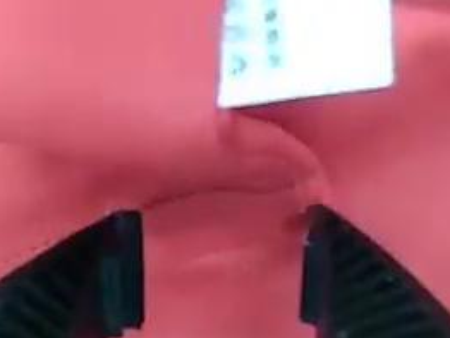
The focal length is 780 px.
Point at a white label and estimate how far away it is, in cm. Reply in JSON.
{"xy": [306, 19], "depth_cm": 12.4}
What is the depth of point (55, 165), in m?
0.137
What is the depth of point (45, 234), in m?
0.145
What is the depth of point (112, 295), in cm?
11.8
